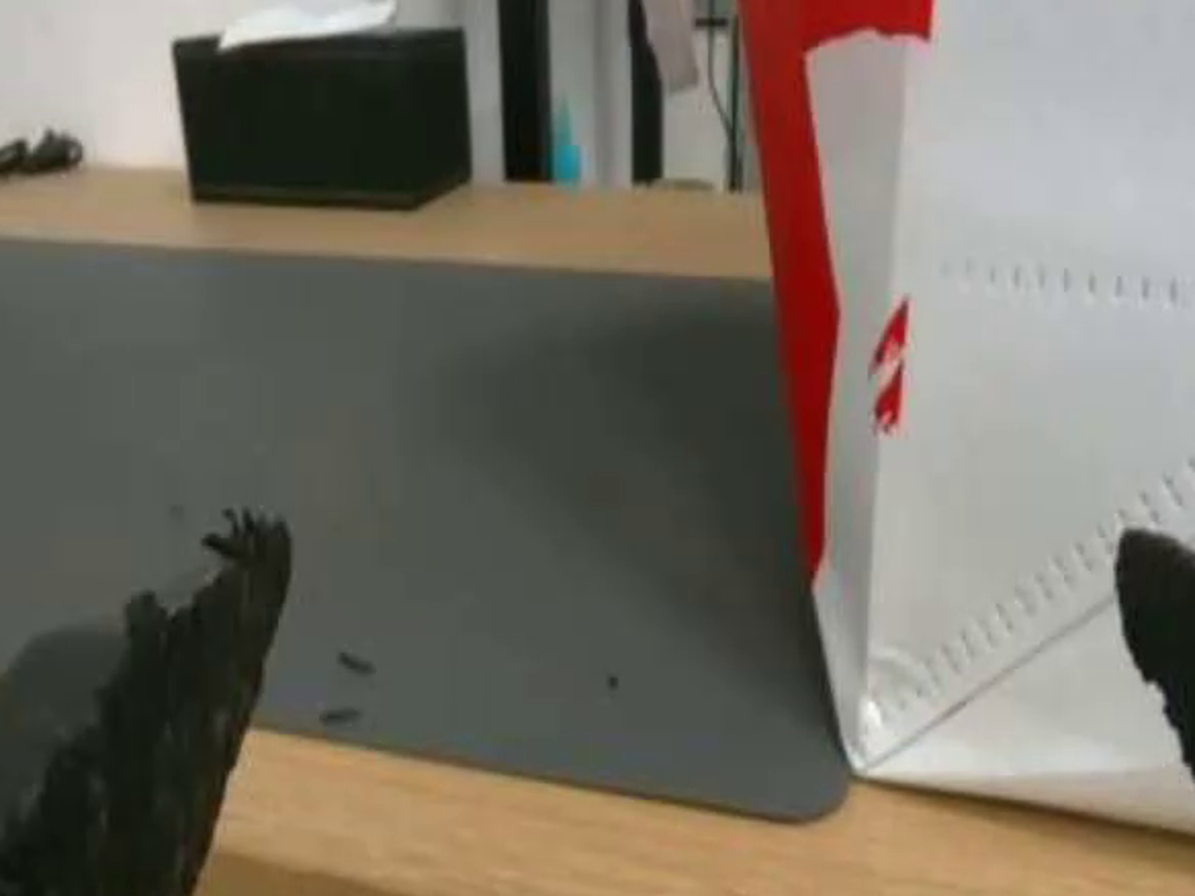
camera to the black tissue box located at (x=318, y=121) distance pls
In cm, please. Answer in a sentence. The black tissue box located at (x=318, y=121) has a depth from the camera of 77.3 centimetres.
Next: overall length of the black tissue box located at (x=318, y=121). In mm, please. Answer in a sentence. At its longest, the black tissue box located at (x=318, y=121) measures roughly 228 millimetres.
